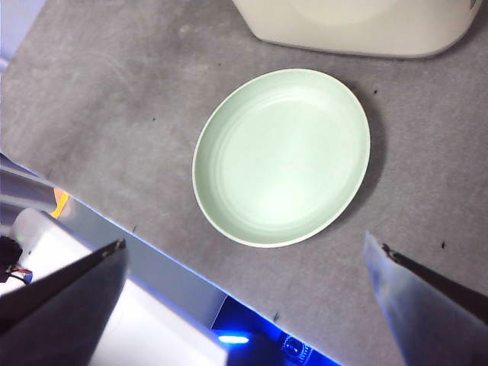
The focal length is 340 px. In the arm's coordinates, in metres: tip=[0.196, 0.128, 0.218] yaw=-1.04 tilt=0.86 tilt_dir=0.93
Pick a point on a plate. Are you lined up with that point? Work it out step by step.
Plate: pixel (280, 156)
Going straight down, the gripper lands at: (343, 296)
Error right in the image ≈ -0.051 m
Error up in the image ≈ 0.147 m
Image right, in the arm's axes = (cos(yaw), sin(yaw)) = (cos(-1.04), sin(-1.04)) = (0.506, -0.862)
Image up, in the arm's axes = (-sin(yaw), cos(yaw)) = (0.862, 0.506)
Move = error right × image right + error up × image up = -0.051 × (0.506, -0.862) + 0.147 × (0.862, 0.506) = (0.101, 0.118) m
New position = tip + move = (0.196, 0.128) + (0.101, 0.118) = (0.297, 0.246) m
Length of the move = √(0.101² + 0.118²) = 0.155 m
Lined up (within 0.02 m)? 0.155 ≥ 0.02, so no
